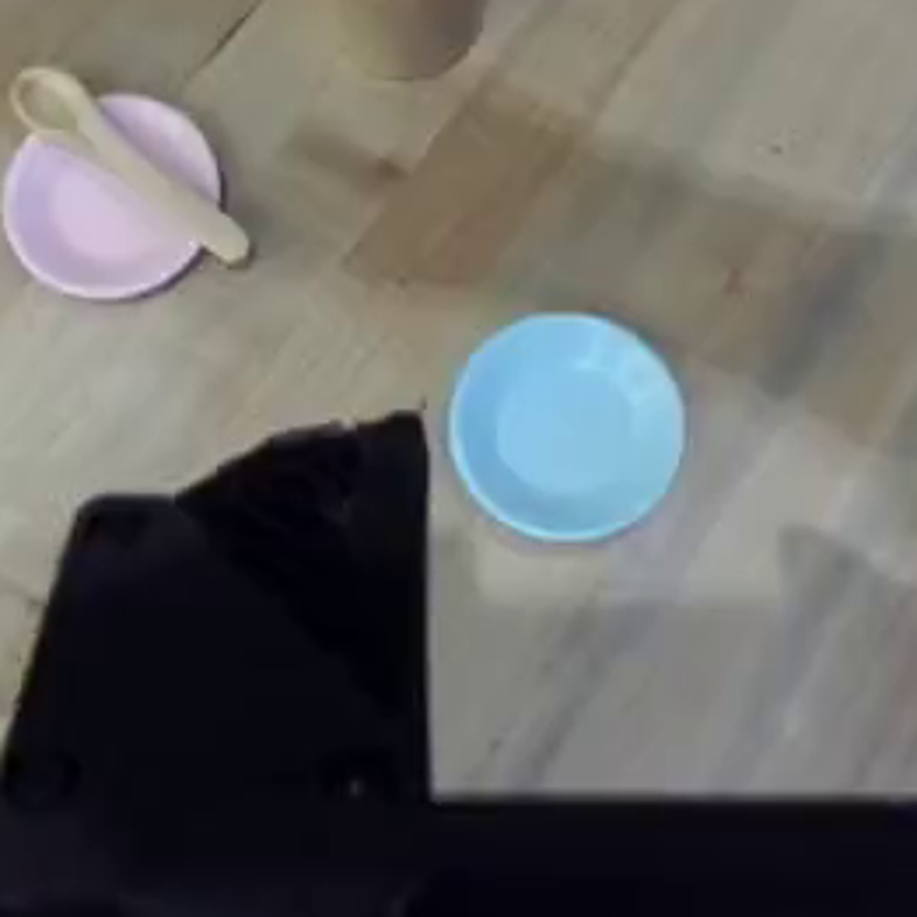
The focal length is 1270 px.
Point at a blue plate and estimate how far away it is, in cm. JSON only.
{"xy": [568, 397], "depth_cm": 43.9}
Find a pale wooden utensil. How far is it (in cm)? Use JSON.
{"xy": [57, 106], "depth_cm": 46.7}
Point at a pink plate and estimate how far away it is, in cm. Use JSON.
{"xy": [103, 250], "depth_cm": 46.3}
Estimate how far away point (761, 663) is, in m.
0.417
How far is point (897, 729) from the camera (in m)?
0.410
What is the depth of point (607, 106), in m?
0.474
